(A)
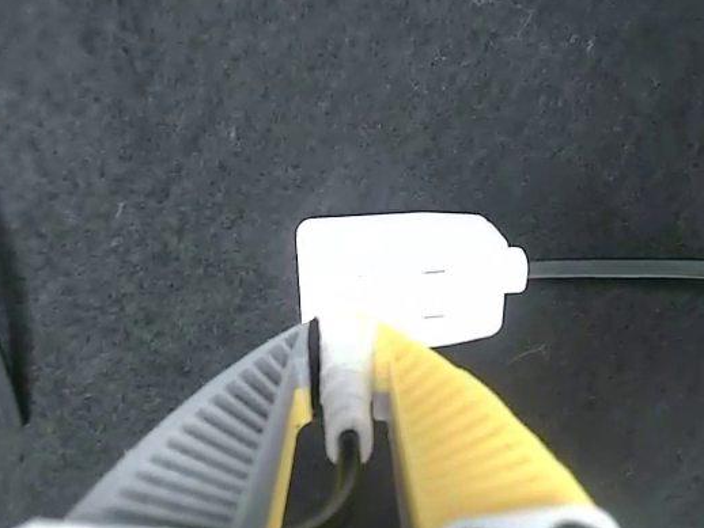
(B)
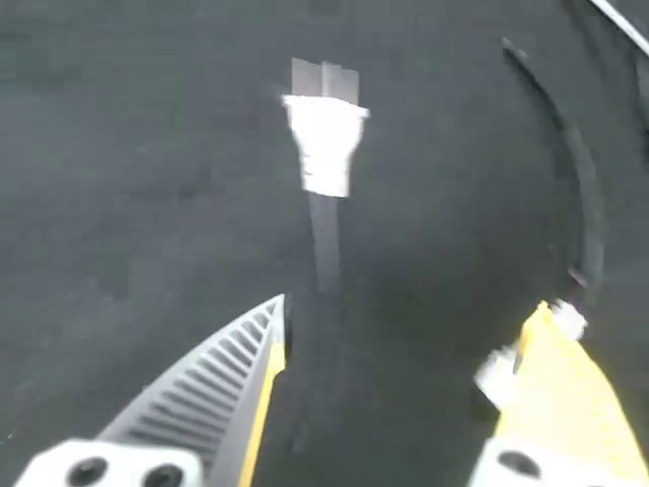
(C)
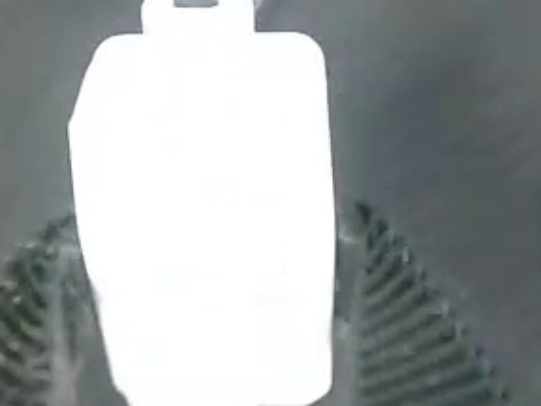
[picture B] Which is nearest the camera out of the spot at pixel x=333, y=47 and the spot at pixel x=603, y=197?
spot at pixel x=333, y=47
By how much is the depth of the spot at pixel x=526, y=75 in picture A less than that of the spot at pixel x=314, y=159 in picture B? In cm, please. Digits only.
5.1
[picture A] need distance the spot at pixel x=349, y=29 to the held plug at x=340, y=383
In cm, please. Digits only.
8.3
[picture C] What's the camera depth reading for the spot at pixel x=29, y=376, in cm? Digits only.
9.4
